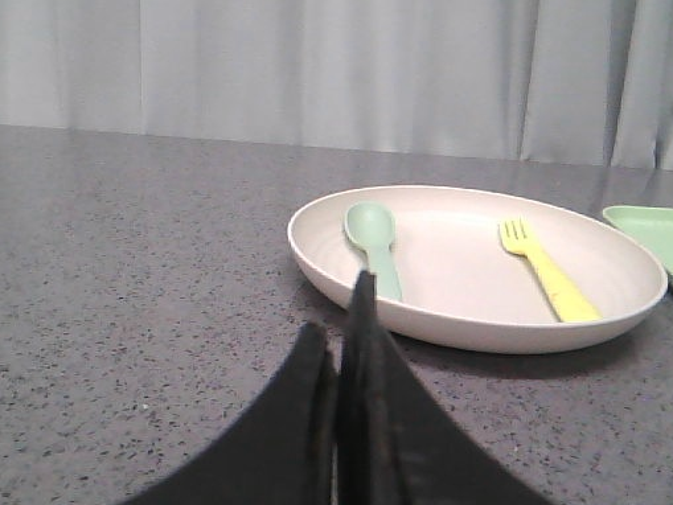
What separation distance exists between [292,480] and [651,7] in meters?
0.773

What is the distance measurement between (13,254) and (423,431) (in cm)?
39.5

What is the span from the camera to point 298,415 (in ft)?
0.286

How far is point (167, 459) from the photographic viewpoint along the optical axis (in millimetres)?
248

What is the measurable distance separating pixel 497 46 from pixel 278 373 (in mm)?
692

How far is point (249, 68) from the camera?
0.725 meters

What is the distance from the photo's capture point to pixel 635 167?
768mm

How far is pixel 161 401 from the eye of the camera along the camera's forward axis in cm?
28.0

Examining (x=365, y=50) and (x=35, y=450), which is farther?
(x=365, y=50)

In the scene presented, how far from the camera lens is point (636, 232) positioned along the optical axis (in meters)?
0.533

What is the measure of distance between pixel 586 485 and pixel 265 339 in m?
0.162

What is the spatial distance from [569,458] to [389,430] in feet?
0.678

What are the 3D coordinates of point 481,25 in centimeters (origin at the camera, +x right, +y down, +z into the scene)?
(16.2, -25.2, 70.9)

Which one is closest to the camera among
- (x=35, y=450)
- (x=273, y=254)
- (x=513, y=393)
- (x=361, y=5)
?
(x=35, y=450)

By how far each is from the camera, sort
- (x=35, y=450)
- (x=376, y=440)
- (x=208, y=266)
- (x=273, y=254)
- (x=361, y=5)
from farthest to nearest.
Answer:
(x=361, y=5)
(x=273, y=254)
(x=208, y=266)
(x=35, y=450)
(x=376, y=440)

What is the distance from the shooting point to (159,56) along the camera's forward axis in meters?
0.719

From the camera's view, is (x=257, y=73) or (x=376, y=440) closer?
(x=376, y=440)

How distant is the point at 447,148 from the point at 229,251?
401 millimetres

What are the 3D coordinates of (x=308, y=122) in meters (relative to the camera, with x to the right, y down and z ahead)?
(-0.032, -0.152, 0.750)

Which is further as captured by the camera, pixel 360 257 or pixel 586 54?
pixel 586 54

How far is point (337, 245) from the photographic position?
439 mm

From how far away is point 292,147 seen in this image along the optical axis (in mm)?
752

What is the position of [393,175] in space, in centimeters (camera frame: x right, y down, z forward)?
(5.9, -8.0, 66.6)
